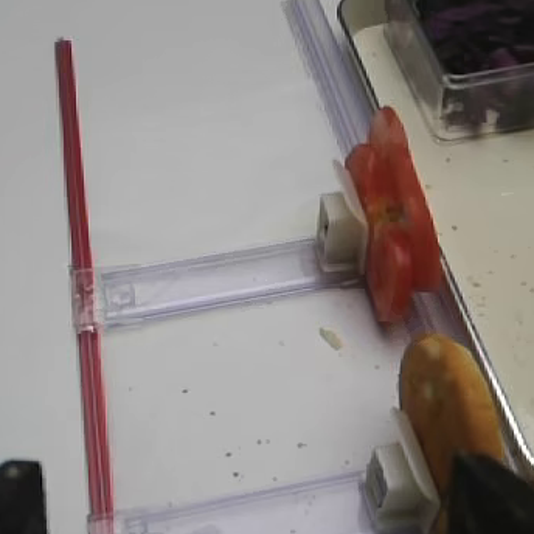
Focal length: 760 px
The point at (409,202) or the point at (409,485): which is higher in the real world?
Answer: The point at (409,202) is higher.
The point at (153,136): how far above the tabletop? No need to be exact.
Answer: Its height is 0 centimeters.
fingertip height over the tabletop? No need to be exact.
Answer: I'd estimate 21 centimeters.
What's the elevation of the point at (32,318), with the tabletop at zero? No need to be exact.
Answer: Its height is 0 centimeters.
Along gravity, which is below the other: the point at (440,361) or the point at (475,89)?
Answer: It's the point at (475,89).
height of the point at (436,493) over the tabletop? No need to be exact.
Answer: Its height is 5 centimeters.
